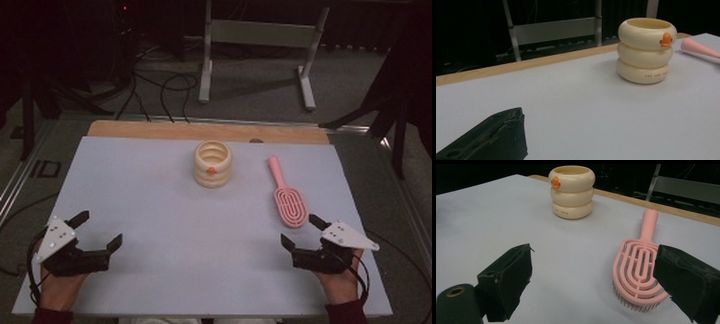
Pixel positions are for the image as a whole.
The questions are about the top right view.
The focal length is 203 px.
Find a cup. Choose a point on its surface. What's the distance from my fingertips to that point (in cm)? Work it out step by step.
Where the fingertips would meet: pixel (622, 122), depth ≈ 11.4 cm
Cup: pixel (646, 50), depth ≈ 33.9 cm
Ahead = object depth - fingertip depth = 33.9 - 11.4 = 22.5 cm
Right of the fingertips ≈ 5.8 cm
Down from the fingertips ≈ -10.5 cm
Total distance = sqrt(ahead^2 + right^2 + down^2) = sqrt(22.5^2 + 5.8^2 + (-10.5)^2) = 25.5 cm
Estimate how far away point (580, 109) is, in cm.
31.0
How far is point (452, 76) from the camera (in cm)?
41.4
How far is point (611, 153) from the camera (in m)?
0.241
